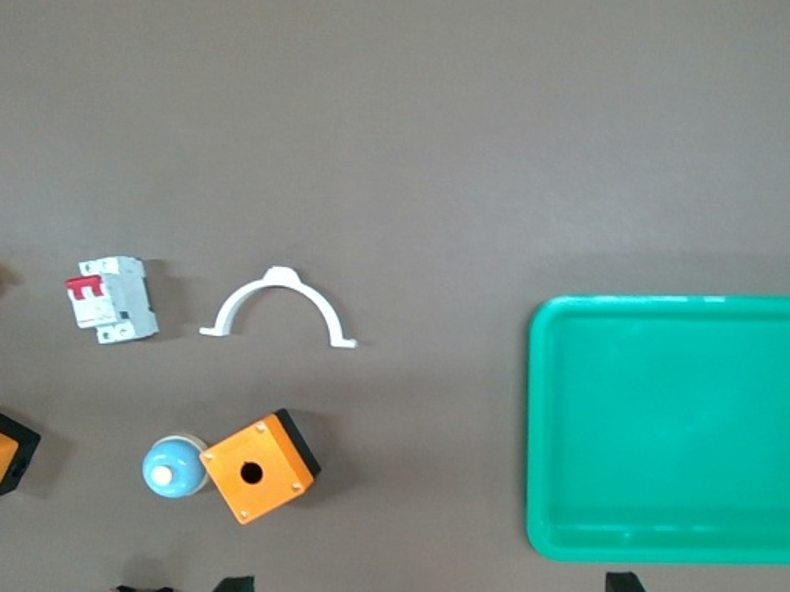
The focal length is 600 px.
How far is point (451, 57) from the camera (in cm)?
54.8
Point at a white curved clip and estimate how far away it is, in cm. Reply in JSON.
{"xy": [279, 275], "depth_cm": 56.9}
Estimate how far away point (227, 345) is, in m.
0.593
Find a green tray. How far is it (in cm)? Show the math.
Position in the image: (703, 427)
Opposite edges: (704, 296), (704, 562)
Span in the image = 562 - 296 = 266 px
Physical span: about 26.1 cm
Distance from the camera = focal length * physical span / span in the image = 600 * 26.1 / 266 = 58.9 cm
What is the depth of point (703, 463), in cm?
59.6
